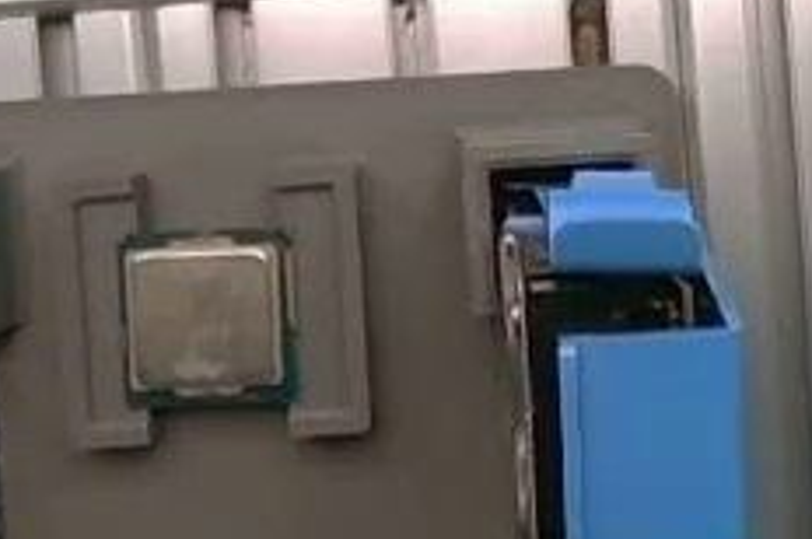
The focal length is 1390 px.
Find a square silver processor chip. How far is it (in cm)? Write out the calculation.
Position in the image: (208, 316)
Endpoints: (203, 235), (209, 396)
Apparent size = √((209 - 203)² + (396 - 235)²) = 161 px
Real size ≈ 3.4 cm
Depth = focal length × real size / apparent size = 1390 × 3.4 / 161 = 29.4 cm
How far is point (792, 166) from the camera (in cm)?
31.5
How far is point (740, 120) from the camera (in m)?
0.314
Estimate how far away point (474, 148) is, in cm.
29.2
